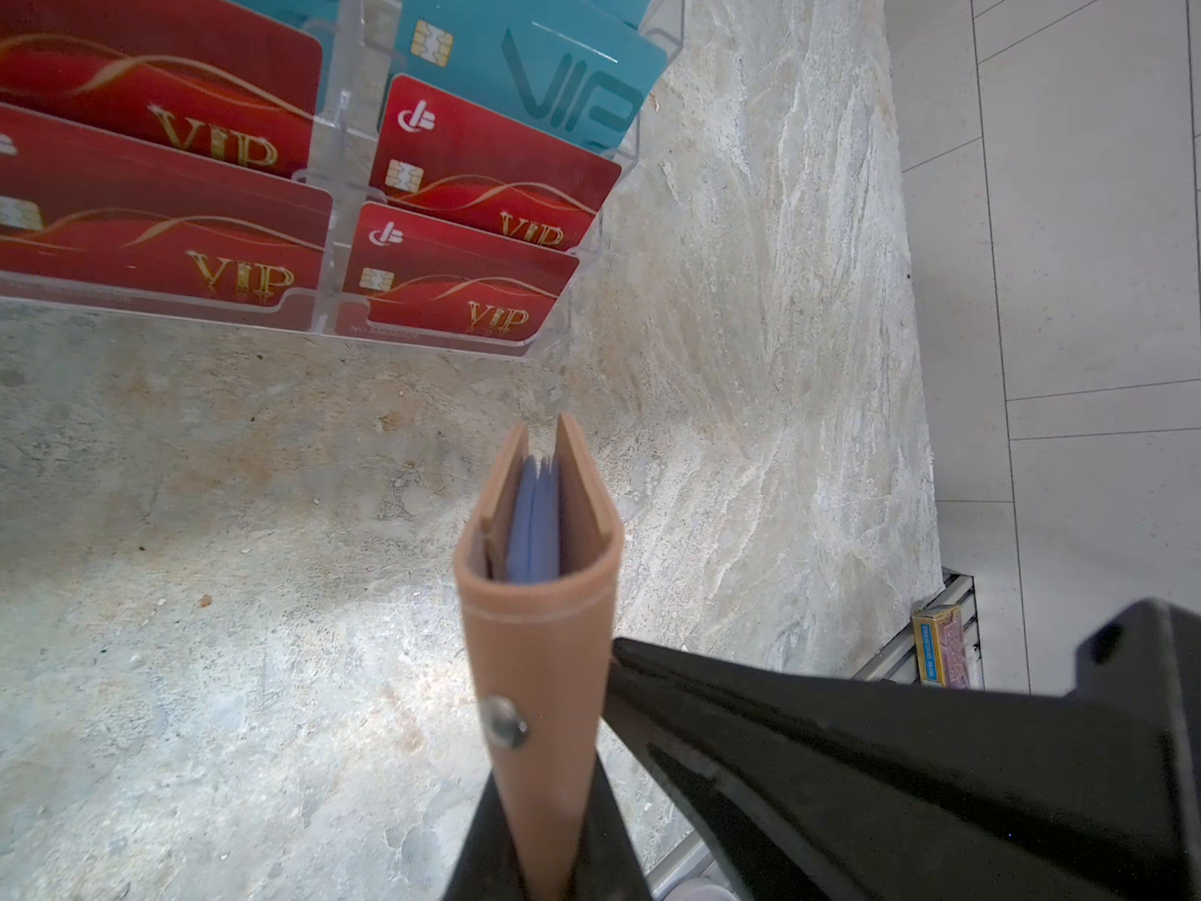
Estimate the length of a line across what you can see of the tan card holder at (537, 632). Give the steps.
Physical size ≈ 1.7 cm
Opposite edges: (467, 647), (608, 665)
Apparent size = sqrt((608 - 467)^2 + (665 - 647)^2) = 142 px
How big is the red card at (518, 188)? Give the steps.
Physical size ≈ 8.3 cm
Opposite edges: (381, 132), (593, 219)
Apparent size = sqrt((593 - 381)^2 + (219 - 132)^2) = 229 px
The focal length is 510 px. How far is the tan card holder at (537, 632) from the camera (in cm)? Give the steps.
Distance from the camera = focal length * physical size / apparent size = 510 * 1.7 / 142 = 6.1 cm
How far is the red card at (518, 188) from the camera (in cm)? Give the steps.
Distance from the camera = focal length * physical size / apparent size = 510 * 8.3 / 229 = 18.5 cm
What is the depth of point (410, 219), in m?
0.168
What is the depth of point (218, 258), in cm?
15.8
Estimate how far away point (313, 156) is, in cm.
15.3
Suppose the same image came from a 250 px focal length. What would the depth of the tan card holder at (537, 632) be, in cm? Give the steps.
Distance from the camera = focal length * physical size / apparent size = 250 * 1.7 / 142 = 3.0 cm
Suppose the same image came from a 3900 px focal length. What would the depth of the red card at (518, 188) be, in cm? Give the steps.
Distance from the camera = focal length * physical size / apparent size = 3900 * 8.3 / 229 = 141.4 cm
